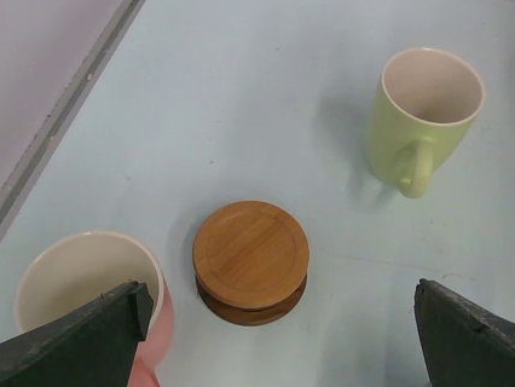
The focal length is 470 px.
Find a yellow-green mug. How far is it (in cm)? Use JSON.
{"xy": [430, 93], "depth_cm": 40.3}
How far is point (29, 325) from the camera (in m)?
0.26
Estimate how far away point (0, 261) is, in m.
0.38
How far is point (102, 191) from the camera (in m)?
0.42
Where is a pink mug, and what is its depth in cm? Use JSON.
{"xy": [87, 263], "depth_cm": 29.7}
